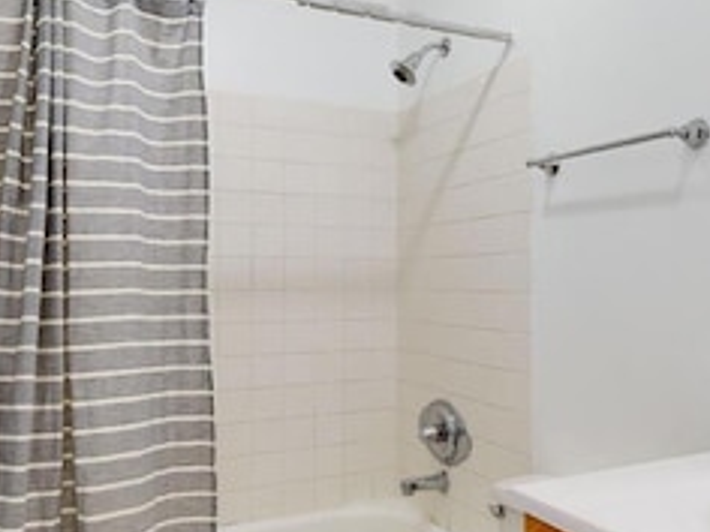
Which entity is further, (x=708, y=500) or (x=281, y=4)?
(x=281, y=4)

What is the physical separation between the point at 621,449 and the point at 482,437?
22.6 inches

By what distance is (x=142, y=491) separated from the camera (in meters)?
1.54

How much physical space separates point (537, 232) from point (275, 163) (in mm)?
988

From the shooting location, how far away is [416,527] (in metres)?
2.37

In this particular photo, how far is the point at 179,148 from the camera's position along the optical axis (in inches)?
64.6

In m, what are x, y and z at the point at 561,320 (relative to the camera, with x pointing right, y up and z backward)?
(0.51, -0.13, -1.74)

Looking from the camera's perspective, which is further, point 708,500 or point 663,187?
point 663,187

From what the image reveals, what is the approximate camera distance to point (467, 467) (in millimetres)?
2126

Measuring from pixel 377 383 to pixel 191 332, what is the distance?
1091 mm

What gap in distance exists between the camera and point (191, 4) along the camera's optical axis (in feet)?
5.48

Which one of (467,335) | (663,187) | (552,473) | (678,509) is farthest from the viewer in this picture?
(467,335)

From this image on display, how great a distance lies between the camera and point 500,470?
1.98 metres

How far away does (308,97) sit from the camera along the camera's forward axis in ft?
8.27

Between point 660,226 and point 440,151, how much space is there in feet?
3.27

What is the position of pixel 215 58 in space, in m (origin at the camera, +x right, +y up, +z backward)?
(-0.42, 0.65, -2.40)

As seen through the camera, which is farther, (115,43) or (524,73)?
(524,73)

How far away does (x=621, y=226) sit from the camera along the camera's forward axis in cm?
155

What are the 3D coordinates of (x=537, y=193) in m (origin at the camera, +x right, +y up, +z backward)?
(0.48, 0.18, -1.85)

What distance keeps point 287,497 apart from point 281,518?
67mm

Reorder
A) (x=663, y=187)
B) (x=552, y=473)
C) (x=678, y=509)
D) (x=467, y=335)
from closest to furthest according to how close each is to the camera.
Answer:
1. (x=678, y=509)
2. (x=663, y=187)
3. (x=552, y=473)
4. (x=467, y=335)

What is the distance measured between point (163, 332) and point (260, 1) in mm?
1319

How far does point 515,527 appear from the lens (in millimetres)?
1670
